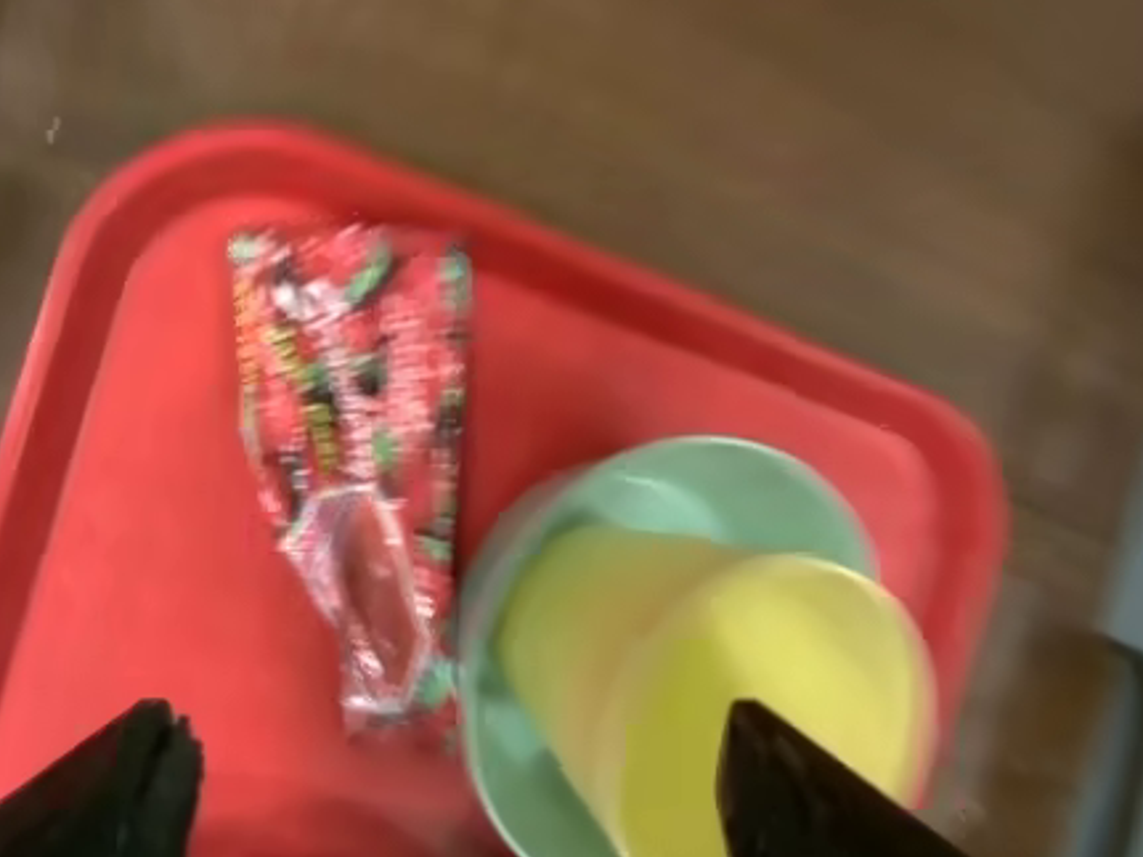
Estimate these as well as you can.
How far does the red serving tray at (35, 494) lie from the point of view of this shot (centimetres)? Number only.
19.9
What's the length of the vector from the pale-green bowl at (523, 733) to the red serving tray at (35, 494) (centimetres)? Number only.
13.0
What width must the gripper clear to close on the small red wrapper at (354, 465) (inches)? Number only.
2.0
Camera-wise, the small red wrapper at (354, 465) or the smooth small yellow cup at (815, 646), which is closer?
smooth small yellow cup
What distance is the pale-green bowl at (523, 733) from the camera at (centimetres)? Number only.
21.3
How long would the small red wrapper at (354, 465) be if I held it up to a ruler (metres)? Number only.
0.131
